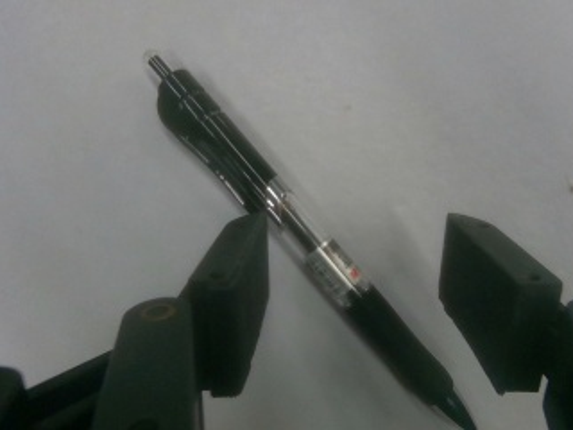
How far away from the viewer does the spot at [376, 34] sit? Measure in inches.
4.9 in
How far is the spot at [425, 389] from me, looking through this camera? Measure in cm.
11.3 cm
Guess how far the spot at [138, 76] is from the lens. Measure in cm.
12.7 cm
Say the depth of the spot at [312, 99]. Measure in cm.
12.5 cm
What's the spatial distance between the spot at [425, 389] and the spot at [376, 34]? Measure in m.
0.113 m
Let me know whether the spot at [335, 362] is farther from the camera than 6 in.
No
